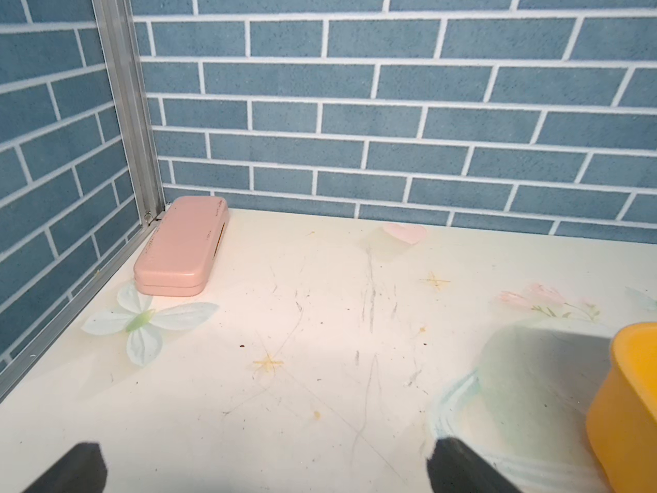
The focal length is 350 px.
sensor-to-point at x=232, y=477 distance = 0.197 m.
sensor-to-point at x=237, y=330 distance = 0.286 m.
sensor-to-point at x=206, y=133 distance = 0.459 m.
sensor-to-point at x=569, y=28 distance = 0.397 m.
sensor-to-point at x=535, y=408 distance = 0.266 m.
